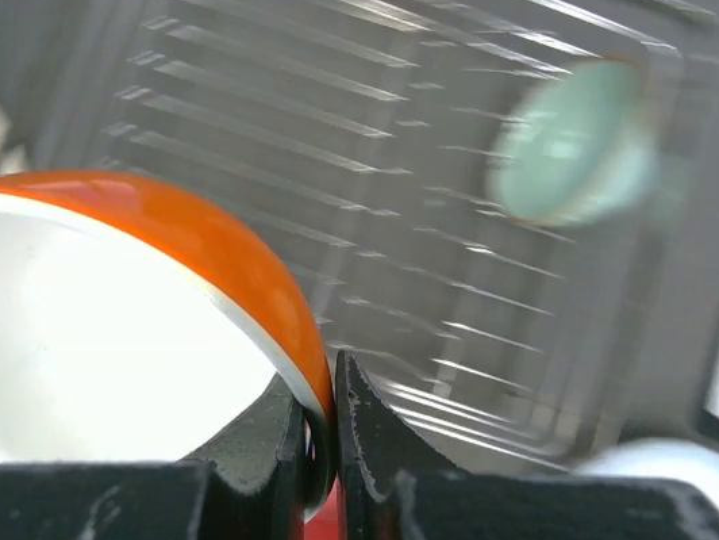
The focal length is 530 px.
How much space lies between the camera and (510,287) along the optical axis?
1.443 ft

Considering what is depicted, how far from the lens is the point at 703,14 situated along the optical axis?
1.596ft

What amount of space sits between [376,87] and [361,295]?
175mm

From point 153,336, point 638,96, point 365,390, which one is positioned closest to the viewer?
point 365,390

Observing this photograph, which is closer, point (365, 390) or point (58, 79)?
point (365, 390)

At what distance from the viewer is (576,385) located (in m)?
0.44

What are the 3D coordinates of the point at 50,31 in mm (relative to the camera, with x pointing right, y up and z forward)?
(-254, 196, 428)

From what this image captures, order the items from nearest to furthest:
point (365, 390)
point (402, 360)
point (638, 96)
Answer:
point (365, 390)
point (638, 96)
point (402, 360)

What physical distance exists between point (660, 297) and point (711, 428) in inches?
4.55

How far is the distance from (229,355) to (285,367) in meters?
0.06

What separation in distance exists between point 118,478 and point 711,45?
59.5cm

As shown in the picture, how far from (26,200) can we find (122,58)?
0.40 m

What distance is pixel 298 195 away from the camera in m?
0.43

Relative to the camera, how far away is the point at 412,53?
17.92 inches

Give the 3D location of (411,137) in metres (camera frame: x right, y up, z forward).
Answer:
(0.043, 0.110, 0.447)

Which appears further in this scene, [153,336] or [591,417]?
[591,417]

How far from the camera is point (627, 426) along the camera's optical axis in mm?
436

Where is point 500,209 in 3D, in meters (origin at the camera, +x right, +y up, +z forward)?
(0.117, 0.050, 0.447)

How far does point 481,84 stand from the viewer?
1.502ft

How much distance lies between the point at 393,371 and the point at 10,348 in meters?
0.31

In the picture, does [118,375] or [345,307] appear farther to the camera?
[345,307]

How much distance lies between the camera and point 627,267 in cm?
45.2

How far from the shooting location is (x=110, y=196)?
9.9cm
